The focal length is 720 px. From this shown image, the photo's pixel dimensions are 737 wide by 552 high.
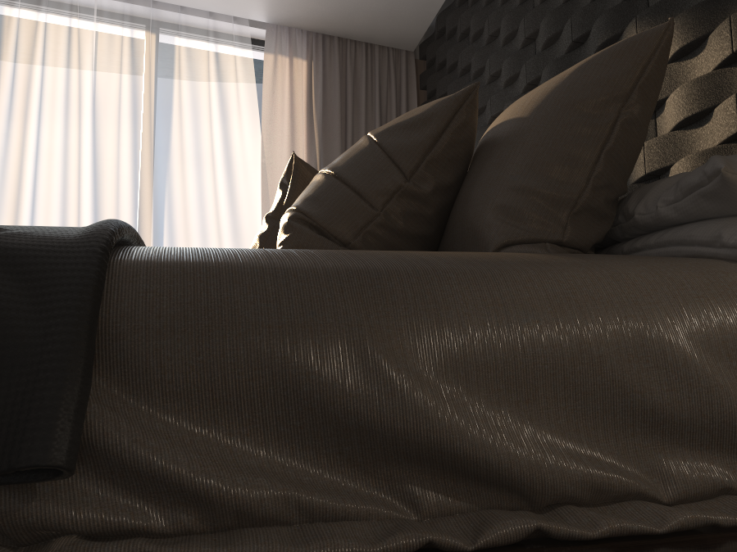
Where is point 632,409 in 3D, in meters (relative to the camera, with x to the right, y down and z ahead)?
(0.30, 0.15, 0.81)

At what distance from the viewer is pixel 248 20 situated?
14.4ft

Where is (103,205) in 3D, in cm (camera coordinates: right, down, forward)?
(-136, -36, 388)

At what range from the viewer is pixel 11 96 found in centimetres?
384

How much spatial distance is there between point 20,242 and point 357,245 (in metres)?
0.78

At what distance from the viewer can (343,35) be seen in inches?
176

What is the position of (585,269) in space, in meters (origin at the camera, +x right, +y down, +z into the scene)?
(0.28, -0.01, 0.90)

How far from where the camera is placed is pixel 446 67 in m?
4.11

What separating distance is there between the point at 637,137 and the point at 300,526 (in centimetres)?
102

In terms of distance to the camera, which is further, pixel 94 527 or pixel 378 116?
pixel 378 116

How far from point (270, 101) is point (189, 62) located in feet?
1.58

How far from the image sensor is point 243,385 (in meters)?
0.73

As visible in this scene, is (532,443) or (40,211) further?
(40,211)

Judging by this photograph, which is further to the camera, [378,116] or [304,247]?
[378,116]

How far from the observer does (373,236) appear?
4.83ft

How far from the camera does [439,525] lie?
733 mm

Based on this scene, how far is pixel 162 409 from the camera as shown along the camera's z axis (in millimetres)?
723

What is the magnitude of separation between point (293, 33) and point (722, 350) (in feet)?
13.0

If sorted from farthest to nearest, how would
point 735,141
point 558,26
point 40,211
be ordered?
point 40,211
point 558,26
point 735,141

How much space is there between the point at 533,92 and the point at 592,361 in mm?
786

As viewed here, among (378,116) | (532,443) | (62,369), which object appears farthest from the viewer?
(378,116)

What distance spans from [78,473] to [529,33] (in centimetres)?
266

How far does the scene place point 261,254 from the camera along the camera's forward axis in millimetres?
870
